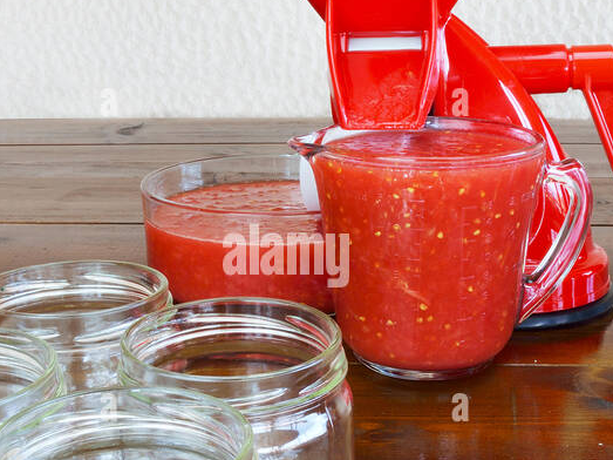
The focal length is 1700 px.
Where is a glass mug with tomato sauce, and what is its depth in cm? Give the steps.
Location: (441, 239)
Opposite edges: (366, 364), (512, 129)
Span in pixels = √((512 − 366)² + (364 − 129)²) = 277 px
Real span ≈ 13.4 cm
Depth = focal length × real span / span in pixels = 1700 × 13.4 / 277 = 82.2 cm
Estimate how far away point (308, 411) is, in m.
0.663
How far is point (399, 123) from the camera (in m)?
0.873
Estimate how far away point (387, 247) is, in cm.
81.8
